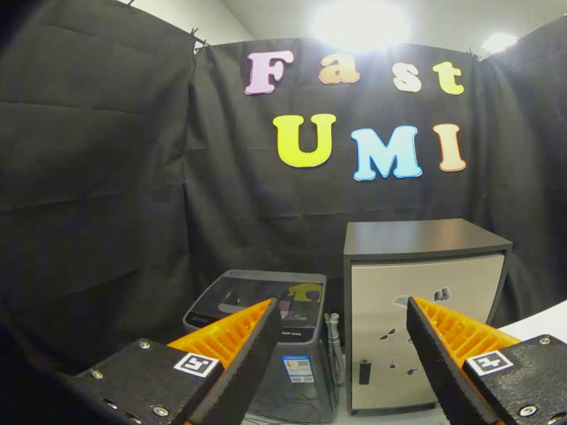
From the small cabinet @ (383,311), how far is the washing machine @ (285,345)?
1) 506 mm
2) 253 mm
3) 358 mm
2
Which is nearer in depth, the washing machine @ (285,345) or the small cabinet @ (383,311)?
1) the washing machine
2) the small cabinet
2
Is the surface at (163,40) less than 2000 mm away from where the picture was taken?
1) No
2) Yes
2
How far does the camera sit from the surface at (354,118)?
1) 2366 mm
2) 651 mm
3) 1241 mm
3
